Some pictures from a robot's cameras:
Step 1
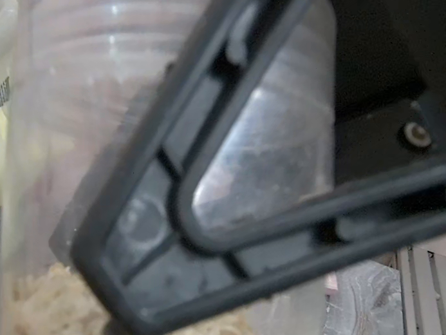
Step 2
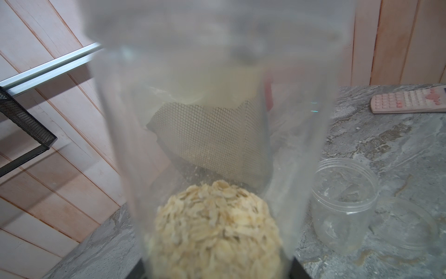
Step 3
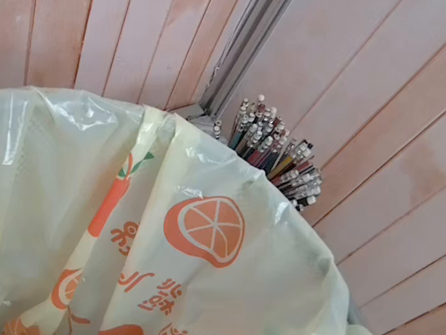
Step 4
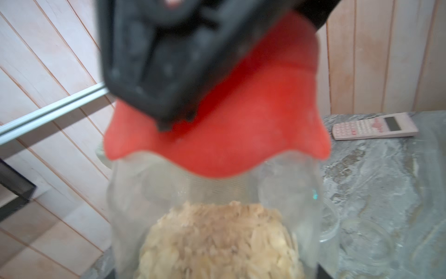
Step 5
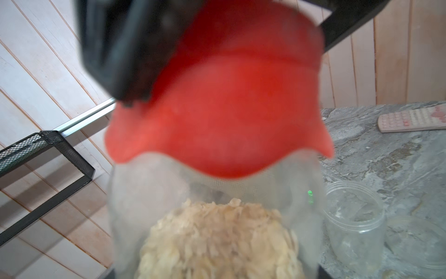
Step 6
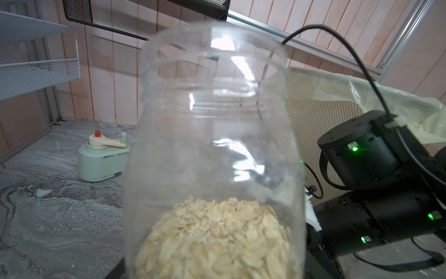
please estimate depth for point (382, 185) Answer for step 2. ~27 cm
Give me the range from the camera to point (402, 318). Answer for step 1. ~53 cm
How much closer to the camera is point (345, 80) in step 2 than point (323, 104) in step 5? 10 cm
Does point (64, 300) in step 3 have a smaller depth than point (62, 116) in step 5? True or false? True
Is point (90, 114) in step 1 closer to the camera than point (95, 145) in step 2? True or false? True
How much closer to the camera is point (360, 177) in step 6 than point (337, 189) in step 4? 19 cm
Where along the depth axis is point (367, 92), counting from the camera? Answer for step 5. ~53 cm
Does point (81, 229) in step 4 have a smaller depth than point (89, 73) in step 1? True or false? False
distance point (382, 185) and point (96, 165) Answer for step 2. ~70 cm
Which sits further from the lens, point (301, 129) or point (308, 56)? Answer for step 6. Point (308, 56)
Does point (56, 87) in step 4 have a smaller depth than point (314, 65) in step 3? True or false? True
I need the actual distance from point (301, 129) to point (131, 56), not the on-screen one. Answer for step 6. ~51 cm
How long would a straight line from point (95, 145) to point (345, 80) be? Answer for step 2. ~85 cm
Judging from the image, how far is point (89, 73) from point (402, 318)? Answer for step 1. ~55 cm
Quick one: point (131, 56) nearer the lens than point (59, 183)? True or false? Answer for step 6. False
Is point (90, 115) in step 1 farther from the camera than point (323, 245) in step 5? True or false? False
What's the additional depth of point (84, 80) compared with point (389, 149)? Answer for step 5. ~9 cm
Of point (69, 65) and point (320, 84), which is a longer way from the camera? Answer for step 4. Point (320, 84)
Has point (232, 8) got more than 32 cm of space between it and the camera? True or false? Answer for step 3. True
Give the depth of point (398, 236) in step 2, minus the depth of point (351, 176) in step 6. 6 cm
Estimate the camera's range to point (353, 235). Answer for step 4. ~27 cm
